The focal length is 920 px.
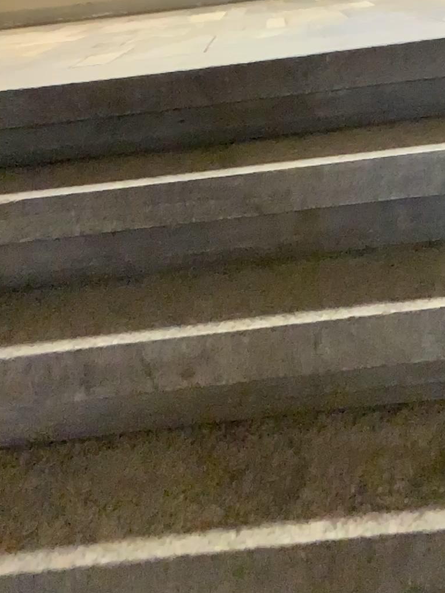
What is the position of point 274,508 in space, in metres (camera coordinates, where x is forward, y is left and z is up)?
(1.21, -0.07, -0.27)

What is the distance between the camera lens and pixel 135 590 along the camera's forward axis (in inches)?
46.3

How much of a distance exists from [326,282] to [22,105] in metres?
0.75

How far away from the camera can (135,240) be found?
5.33 ft

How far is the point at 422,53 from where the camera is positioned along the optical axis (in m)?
1.80

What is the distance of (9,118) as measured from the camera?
183 cm

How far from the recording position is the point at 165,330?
139 centimetres

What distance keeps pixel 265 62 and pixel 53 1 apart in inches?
130

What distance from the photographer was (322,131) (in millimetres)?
1784

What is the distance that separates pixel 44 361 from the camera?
140cm

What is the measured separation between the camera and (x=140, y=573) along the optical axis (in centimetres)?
117

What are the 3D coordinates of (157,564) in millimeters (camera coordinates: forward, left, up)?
(1175, 78, -324)

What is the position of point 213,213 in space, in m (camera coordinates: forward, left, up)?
(1.60, 0.02, 0.14)

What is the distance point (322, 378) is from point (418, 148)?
1.44ft

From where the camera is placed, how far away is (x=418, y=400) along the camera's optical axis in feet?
4.62
